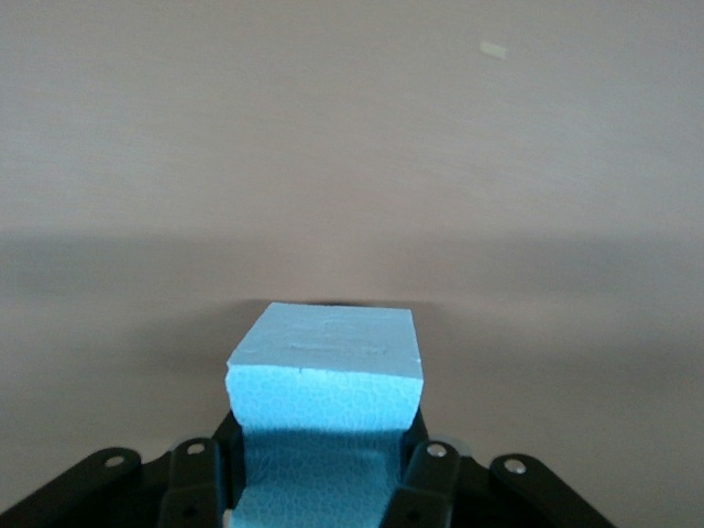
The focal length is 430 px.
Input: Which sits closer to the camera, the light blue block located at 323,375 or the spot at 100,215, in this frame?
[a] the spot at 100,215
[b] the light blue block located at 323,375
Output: [b]
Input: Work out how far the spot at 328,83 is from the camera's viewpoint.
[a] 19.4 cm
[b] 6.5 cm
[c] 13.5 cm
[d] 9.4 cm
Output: [a]
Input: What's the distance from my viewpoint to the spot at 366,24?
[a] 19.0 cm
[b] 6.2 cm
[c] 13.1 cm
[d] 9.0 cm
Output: [a]
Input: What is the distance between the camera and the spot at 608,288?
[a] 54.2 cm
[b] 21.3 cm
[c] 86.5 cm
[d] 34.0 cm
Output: [b]
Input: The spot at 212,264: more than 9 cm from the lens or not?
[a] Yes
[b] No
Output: [a]
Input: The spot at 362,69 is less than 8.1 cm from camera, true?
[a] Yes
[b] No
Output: [b]
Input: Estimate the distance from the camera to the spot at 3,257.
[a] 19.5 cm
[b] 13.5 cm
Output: [a]
